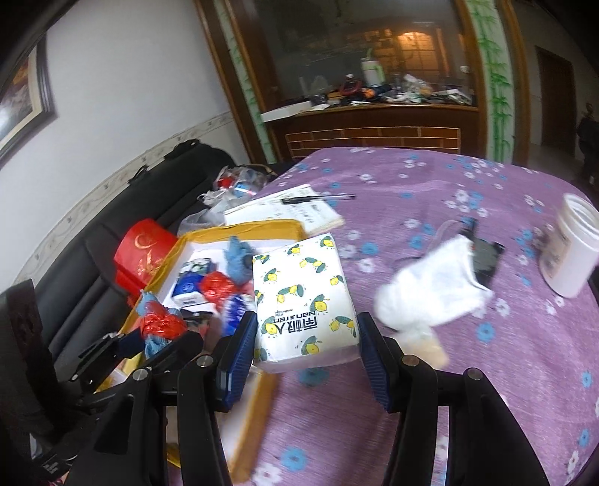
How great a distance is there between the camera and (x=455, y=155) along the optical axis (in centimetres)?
44.6

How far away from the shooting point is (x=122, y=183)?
96.1 centimetres

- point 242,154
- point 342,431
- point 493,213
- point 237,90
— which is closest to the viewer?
point 342,431

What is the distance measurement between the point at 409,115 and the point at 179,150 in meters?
1.291

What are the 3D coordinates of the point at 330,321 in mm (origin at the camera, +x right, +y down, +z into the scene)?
(12, 31, 107)

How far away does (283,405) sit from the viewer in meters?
0.177

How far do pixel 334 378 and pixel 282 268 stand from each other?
0.125m

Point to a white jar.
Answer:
(571, 250)

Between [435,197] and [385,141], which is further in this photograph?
[385,141]

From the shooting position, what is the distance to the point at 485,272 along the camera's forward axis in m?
0.167

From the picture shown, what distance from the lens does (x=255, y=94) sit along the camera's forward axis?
113.9cm

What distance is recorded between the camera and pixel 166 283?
0.322m

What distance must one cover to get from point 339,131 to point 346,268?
3.392 ft

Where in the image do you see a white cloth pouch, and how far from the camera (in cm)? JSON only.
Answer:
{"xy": [430, 291], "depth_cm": 19.0}

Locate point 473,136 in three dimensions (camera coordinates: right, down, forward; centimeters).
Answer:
(78.0, -56.2, 74.9)

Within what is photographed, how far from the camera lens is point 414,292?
0.198 m

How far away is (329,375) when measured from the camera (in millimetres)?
192

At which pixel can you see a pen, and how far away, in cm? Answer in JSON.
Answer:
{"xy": [301, 200], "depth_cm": 43.5}

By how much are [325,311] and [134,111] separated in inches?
63.32

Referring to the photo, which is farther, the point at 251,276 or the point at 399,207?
the point at 399,207
